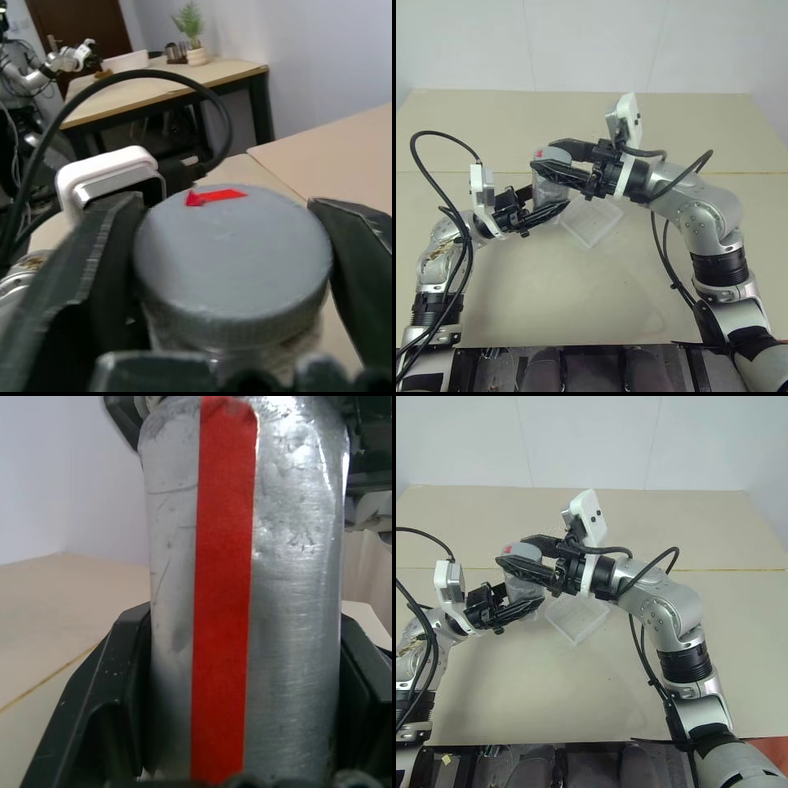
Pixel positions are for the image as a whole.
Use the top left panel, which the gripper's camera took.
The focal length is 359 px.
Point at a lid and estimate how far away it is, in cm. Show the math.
Position in the image: (231, 248)
Endpoints: (136, 267), (330, 267)
Apparent size = 330 − 136 = 194 px
Actual size ≈ 4.2 cm
Distance = focal length × actual size ÷ apparent size = 359 × 4.2 ÷ 194 = 7.8 cm
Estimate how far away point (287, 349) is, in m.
0.072
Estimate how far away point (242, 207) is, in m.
0.097
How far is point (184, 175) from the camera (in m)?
0.194
